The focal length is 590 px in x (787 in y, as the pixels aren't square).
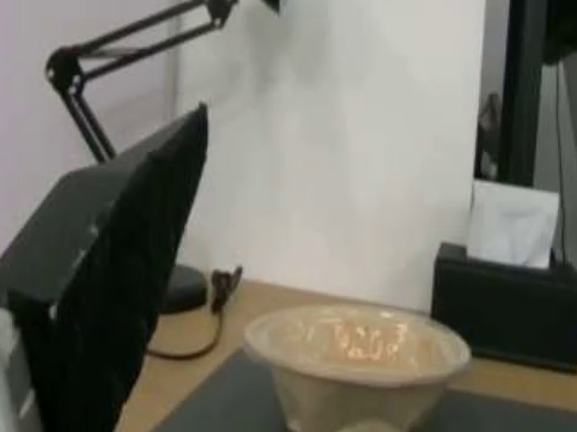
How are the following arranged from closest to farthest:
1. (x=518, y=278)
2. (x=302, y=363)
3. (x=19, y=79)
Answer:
(x=302, y=363)
(x=518, y=278)
(x=19, y=79)

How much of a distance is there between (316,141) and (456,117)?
235 mm

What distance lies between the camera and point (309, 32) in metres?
0.976

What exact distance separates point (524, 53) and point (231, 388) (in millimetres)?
680

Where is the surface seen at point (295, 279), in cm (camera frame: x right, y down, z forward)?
(1.4, 7.8, 100.7)

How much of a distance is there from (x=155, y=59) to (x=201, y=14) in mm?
97

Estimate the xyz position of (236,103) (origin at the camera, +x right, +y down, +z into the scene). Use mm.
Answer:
(-86, -146, 1022)

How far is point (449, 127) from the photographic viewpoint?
3.003ft

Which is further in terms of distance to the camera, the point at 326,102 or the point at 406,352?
the point at 326,102

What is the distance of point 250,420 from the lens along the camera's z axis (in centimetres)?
57.2

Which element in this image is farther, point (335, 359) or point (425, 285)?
point (425, 285)

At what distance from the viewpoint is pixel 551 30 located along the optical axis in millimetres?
1073

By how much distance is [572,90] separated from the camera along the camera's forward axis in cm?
197.1

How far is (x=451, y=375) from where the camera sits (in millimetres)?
507

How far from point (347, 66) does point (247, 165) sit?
21.5 cm

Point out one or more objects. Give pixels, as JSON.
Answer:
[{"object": "shallow beige pulp bowl", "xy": [356, 369]}]

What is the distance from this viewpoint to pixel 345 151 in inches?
38.18

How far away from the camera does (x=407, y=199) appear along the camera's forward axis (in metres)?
0.943
